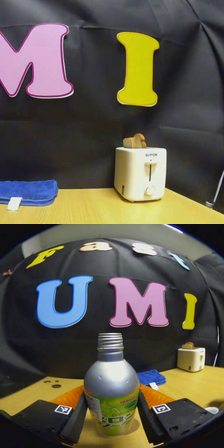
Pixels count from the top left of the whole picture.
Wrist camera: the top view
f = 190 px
Looking through the camera, the white toaster near [140, 172] is about 468 mm away.
A straight line from the folded blue cloth near [3, 191] to the white toaster near [140, 172] would be 420 mm long.
From where the picture was taken, the folded blue cloth near [3, 191] is about 452 mm away.
